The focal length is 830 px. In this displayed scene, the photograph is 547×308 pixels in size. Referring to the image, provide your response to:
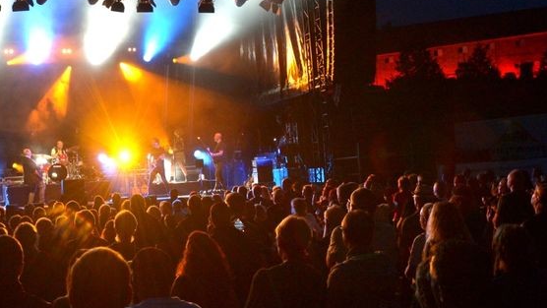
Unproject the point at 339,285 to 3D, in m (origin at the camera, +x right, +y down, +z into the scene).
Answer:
(0.33, 0.66, 4.16)

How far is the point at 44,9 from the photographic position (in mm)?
20810

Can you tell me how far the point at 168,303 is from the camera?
3.88 metres

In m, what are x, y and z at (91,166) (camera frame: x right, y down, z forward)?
(-4.69, 0.33, 21.12)

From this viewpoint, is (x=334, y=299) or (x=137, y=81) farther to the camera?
(x=137, y=81)

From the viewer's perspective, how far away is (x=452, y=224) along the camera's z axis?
4.11m

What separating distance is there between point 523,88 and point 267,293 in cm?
3753

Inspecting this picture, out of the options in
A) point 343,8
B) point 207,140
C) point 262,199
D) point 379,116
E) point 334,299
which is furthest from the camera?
point 379,116

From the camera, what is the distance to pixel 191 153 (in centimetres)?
2424

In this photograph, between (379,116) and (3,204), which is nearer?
(3,204)

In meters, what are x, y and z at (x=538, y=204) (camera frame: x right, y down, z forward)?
(1.64, 0.31, 5.15)

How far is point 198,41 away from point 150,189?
4.77 m

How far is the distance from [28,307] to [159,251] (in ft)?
2.97

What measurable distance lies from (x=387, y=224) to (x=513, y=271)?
9.26 feet

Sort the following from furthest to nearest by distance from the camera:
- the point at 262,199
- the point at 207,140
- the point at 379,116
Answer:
the point at 379,116 > the point at 207,140 > the point at 262,199

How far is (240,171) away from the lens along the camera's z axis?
22515 millimetres

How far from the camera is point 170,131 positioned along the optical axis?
25.6m

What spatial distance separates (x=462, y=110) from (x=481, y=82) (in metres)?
2.49

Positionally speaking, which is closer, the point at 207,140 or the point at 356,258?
the point at 356,258

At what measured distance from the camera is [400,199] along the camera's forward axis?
9.01m

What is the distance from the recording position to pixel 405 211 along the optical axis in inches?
325

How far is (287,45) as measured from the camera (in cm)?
1979

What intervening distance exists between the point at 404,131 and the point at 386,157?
8052mm
